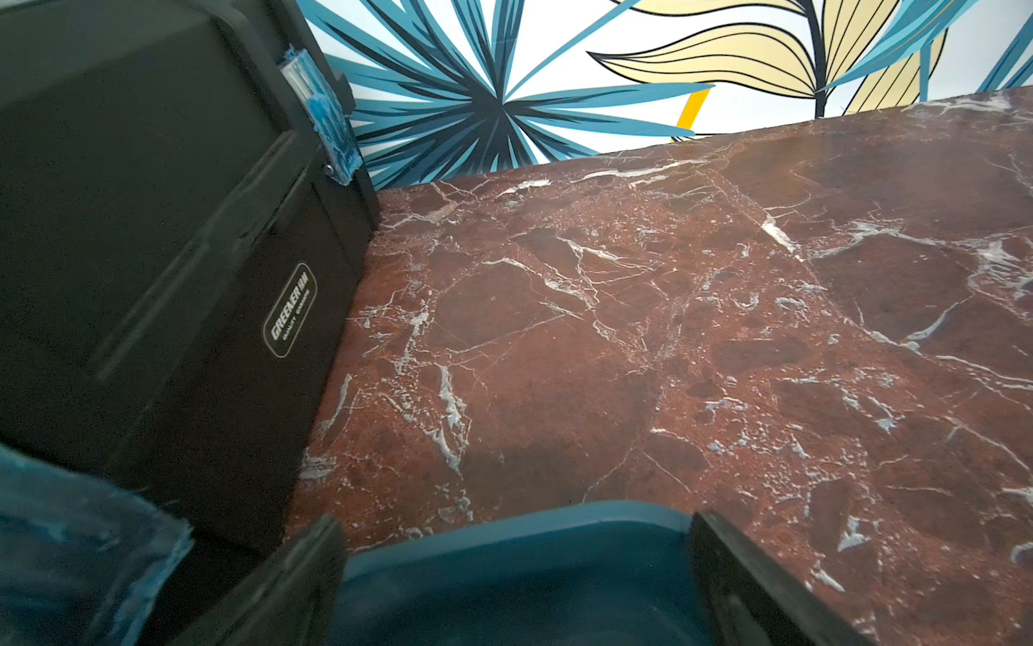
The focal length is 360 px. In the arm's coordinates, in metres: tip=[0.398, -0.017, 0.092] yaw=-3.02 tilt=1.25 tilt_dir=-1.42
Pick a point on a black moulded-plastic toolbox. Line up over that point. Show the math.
Black moulded-plastic toolbox: at (184, 238)
Going straight down, the gripper lands at: (519, 543)
Error right in the image: about -0.127 m
Error up in the image: about 0.091 m
Image right, in the arm's axes = (cos(yaw), sin(yaw)) = (cos(-3.02), sin(-3.02)) = (-0.993, -0.121)
Image up, in the arm's axes = (-sin(yaw), cos(yaw)) = (0.121, -0.993)
Move = error right * image right + error up * image up = -0.127 * (-0.993, -0.121) + 0.091 * (0.121, -0.993) = (0.137, -0.075) m
Goal = tip + move = (0.398, -0.017) + (0.137, -0.075) = (0.535, -0.092) m
Length of the move = sqrt(0.137^2 + (-0.075)^2) = 0.156 m
Lined up already (within 0.02 m)? 0.156 >= 0.02, so no
